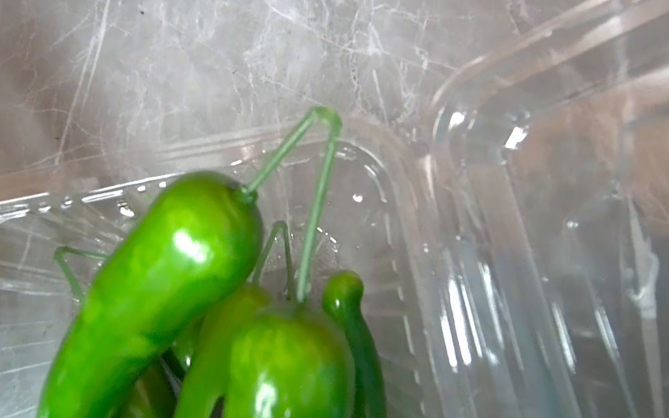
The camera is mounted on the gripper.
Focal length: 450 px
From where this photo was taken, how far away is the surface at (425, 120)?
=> Roughly 0.174 m.
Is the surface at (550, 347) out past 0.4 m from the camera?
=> no
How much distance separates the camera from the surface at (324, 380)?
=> It's about 0.073 m away.
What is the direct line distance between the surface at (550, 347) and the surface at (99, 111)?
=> Close to 0.182 m.
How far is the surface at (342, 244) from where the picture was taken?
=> Approximately 0.164 m.
